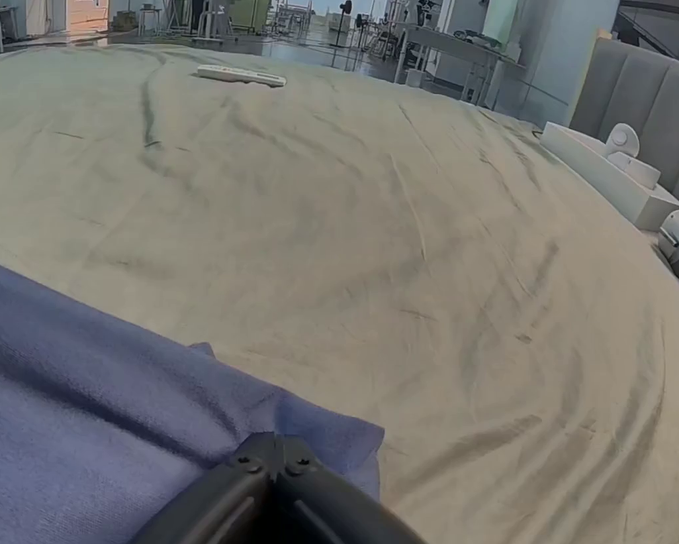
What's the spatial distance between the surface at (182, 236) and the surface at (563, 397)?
23.8 cm
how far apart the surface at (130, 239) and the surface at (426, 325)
17.4 cm
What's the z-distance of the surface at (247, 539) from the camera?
6.8 cm
